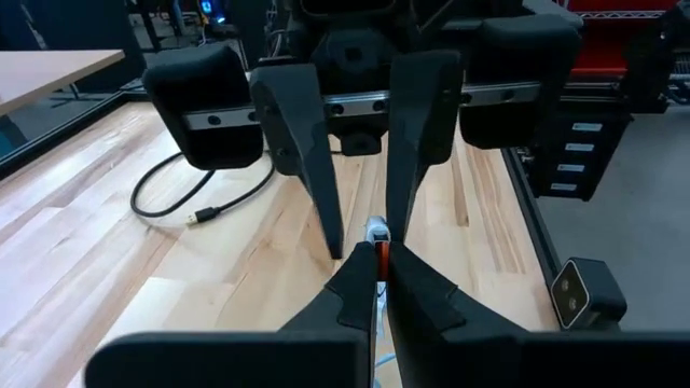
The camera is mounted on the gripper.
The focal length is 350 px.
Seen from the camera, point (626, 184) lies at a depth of one hundred sixty-nine centimetres.
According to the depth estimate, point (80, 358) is twenty-nine centimetres from the camera.
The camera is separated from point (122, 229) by forty-one centimetres.
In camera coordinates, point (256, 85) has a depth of fourteen centimetres.
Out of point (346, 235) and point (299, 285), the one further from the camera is point (346, 235).
